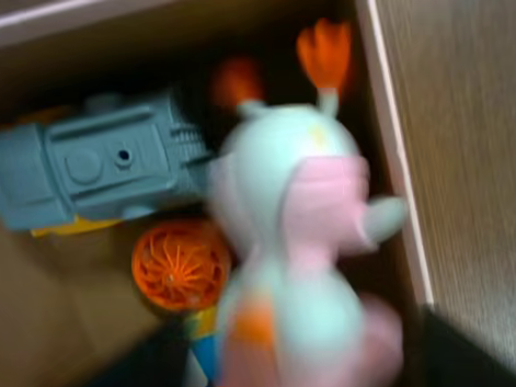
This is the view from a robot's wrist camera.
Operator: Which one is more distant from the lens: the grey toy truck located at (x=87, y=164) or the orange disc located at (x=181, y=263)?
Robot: orange disc
